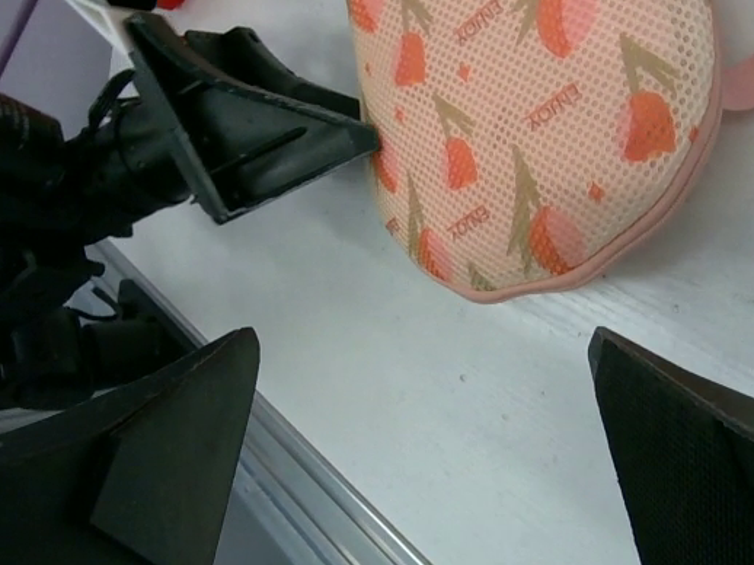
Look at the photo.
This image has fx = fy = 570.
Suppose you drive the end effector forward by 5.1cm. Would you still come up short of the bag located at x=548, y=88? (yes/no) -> yes
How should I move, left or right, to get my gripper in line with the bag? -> right
